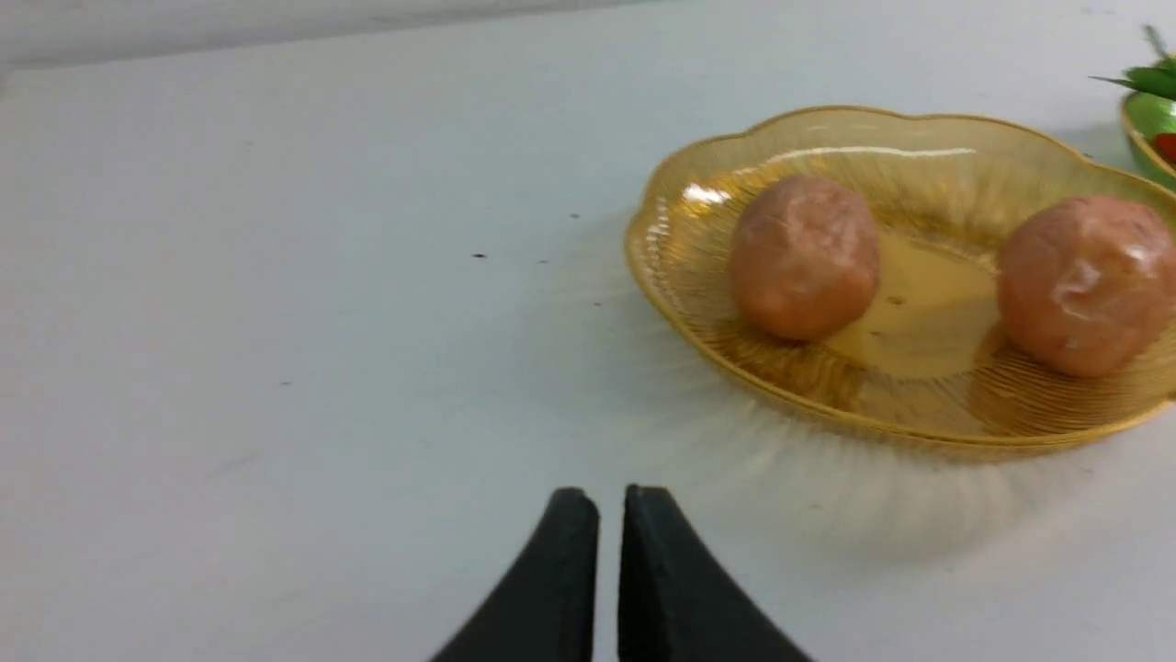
Prompt: If a robot used the longer potato @ column 1084, row 284's position as its estimate of where the rounder potato @ column 805, row 257 is, which way would that estimate be off in the image, left or right?
Response: Right.

Prompt: If the longer potato @ column 1084, row 284 were pushed directly away from the rounder potato @ column 805, row 257, would it move to the right or left in the image?
Response: Right.

